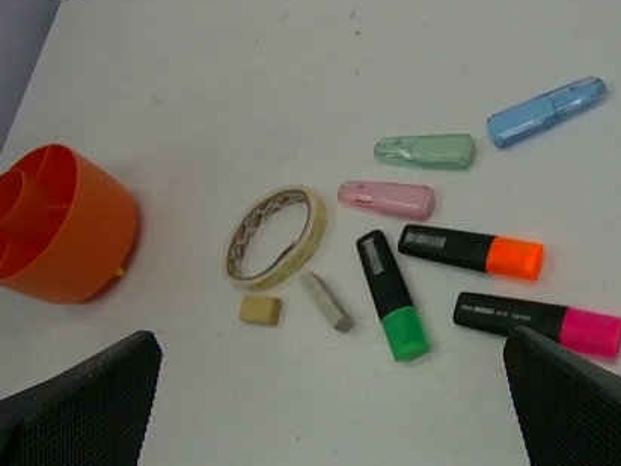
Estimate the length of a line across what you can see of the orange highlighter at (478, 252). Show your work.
Physical size ≈ 10.4 cm
Endpoints: (400, 239), (541, 263)
Size in pixels = √((541 - 400)² + (263 - 239)²) = 143 px
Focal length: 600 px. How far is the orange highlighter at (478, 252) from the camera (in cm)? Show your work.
Distance = focal length · physical size / size in pixels = 600 · 10.4 / 143 = 43.6 cm
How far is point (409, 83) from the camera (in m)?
0.51
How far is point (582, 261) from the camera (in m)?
0.39
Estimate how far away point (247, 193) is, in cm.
56.0
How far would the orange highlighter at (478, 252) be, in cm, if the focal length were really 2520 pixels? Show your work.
Distance = focal length · physical size / size in pixels = 2520 · 10.4 / 143 = 183.3 cm
